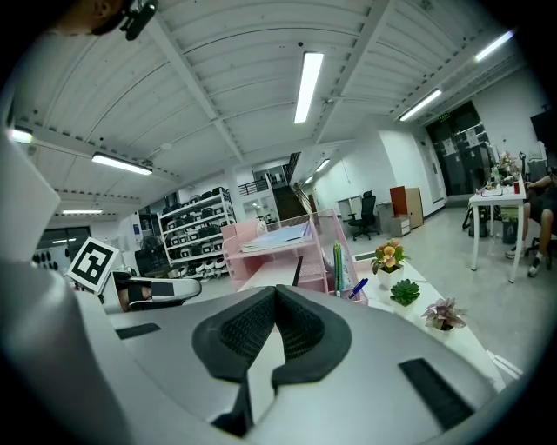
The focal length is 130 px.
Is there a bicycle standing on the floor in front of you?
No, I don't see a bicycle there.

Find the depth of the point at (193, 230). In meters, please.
3.02 m

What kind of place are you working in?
I'm in a large indoor workshop or office space with a white ceiling and strip lights.

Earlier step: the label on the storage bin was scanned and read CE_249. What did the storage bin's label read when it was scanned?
It read CE_249.

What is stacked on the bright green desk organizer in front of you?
The organizer is pink; papers are on top.

